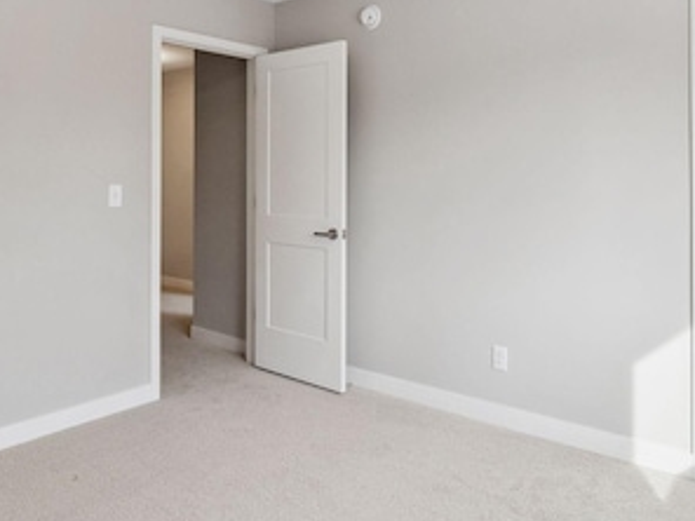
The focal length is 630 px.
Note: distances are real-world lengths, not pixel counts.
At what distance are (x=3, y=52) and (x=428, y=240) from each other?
2.36m

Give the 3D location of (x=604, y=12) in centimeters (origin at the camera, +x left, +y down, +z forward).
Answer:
(-121, -117, 280)

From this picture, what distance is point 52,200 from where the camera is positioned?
3.18 meters

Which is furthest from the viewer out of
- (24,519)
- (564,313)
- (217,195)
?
(217,195)

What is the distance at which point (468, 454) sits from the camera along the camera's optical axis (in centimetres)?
306

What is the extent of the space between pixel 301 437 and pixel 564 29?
2.38 m

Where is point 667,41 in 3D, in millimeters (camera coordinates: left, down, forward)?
(-1413, -973, 2645)

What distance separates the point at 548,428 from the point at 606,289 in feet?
2.51

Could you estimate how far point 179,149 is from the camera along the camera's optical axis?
24.1ft

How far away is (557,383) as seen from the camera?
3.17m

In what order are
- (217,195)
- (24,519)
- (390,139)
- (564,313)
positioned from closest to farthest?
(24,519) < (564,313) < (390,139) < (217,195)

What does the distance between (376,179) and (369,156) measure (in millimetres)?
154

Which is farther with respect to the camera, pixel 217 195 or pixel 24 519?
pixel 217 195

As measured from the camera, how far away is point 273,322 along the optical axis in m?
4.24

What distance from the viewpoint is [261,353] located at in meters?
4.34

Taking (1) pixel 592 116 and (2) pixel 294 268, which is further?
(2) pixel 294 268

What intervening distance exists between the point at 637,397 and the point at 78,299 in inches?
109

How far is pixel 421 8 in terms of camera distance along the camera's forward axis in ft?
11.3

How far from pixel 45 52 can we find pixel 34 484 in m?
1.98

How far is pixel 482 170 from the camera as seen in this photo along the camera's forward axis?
3.31 metres

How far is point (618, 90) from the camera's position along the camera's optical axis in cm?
281

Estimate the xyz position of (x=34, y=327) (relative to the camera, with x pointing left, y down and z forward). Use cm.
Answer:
(154, 31, 320)

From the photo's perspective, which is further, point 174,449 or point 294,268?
point 294,268
